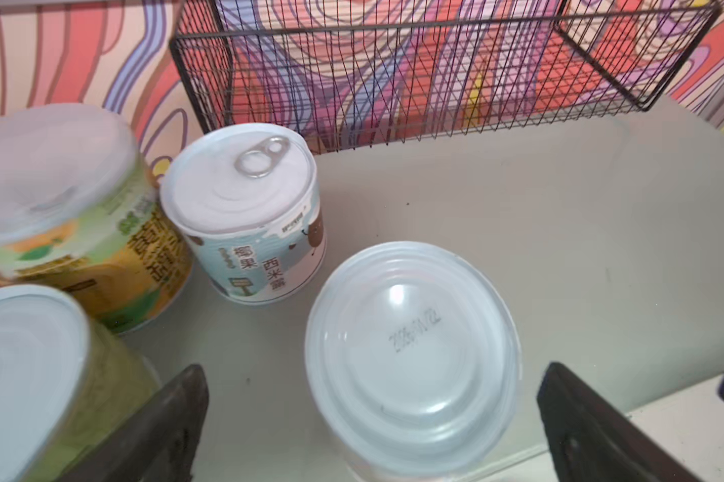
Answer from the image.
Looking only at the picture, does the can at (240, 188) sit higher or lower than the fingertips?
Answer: Higher
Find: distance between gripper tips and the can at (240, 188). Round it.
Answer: About 11 cm
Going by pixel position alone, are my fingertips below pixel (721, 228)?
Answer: Yes
